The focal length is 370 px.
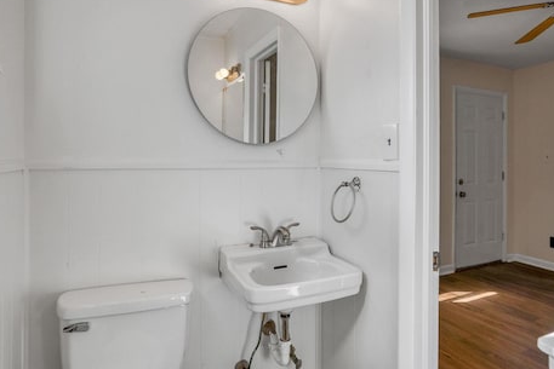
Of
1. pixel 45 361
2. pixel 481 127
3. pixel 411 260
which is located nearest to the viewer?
pixel 411 260

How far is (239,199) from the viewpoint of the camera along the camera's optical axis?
178 centimetres

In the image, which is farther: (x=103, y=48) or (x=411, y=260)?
(x=103, y=48)

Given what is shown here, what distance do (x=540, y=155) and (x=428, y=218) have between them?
12.3 ft

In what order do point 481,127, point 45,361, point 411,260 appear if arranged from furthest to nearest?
point 481,127
point 45,361
point 411,260

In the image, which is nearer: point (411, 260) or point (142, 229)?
point (411, 260)

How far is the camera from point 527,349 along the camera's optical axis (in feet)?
7.88

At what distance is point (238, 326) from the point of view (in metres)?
1.81

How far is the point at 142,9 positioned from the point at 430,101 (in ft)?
4.08

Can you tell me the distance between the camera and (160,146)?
1.65 m

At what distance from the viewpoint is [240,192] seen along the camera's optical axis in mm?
1783

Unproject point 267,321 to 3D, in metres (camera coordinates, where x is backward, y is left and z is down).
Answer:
(-1.81, 0.04, 0.64)

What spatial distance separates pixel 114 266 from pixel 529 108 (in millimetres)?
4560

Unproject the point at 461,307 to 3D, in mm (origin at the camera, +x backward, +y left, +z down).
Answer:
(-3117, -1589, 1061)

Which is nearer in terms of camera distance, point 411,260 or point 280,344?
point 411,260

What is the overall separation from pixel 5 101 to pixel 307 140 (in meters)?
1.19

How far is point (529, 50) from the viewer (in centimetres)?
343

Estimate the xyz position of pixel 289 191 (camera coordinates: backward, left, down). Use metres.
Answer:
(-1.86, -0.07, 0.03)

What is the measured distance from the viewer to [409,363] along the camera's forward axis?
129 cm

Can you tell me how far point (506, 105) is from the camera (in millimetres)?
4184

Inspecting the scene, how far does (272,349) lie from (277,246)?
478 mm

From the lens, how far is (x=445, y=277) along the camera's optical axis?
3911 mm

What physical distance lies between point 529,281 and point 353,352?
306 centimetres
